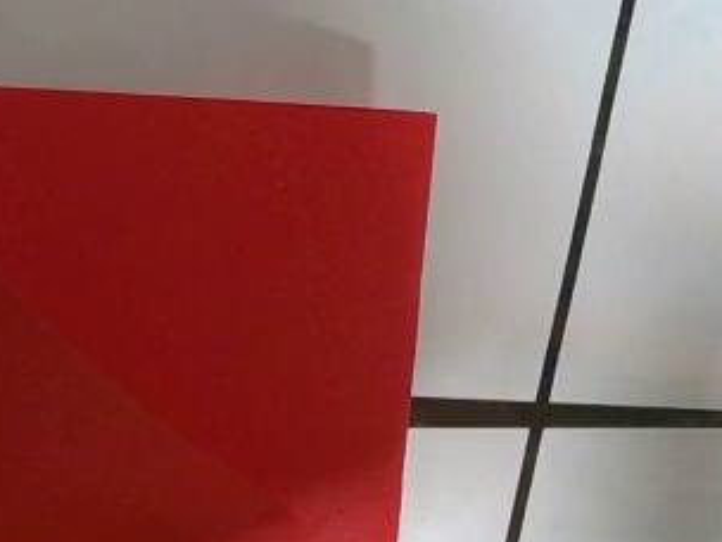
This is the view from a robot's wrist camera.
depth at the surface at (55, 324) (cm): 7.7
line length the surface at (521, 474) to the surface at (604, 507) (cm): 3.1
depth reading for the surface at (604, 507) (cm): 16.3
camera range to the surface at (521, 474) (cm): 14.0
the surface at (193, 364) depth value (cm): 8.7
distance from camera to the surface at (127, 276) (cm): 8.1
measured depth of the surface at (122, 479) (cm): 8.3
